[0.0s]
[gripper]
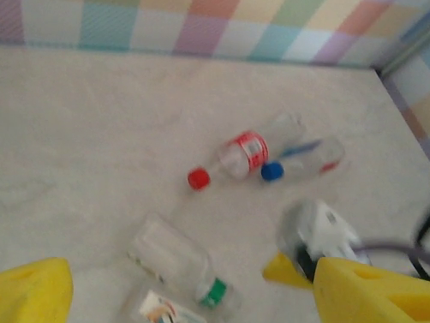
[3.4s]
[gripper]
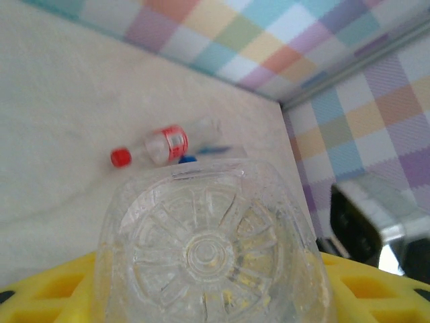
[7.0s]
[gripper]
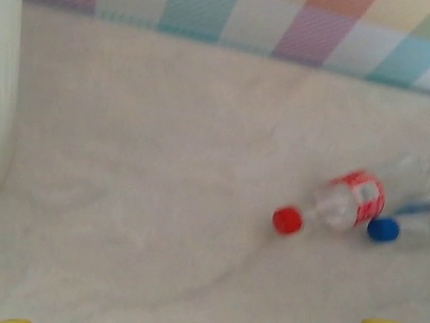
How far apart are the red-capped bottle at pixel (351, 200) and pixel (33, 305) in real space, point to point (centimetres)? 33.6 centimeters
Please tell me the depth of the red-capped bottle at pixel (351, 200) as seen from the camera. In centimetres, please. 45.5 centimeters
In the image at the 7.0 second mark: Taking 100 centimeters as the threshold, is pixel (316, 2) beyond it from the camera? no
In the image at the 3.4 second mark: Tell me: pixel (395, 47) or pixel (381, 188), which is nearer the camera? pixel (381, 188)
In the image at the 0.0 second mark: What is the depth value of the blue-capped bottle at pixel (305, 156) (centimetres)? 57.6 centimeters
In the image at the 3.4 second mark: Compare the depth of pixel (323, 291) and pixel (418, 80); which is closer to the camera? pixel (323, 291)
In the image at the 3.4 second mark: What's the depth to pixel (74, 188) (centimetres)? 37.5 centimeters
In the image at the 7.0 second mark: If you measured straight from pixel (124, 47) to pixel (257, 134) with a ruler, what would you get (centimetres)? 20.1 centimeters
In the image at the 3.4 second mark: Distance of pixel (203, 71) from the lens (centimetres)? 70.5 centimeters
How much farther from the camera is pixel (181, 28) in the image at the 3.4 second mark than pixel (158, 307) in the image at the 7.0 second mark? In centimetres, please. 17.1 centimeters
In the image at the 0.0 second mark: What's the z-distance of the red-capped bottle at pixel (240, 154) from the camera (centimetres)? 49.6 centimeters
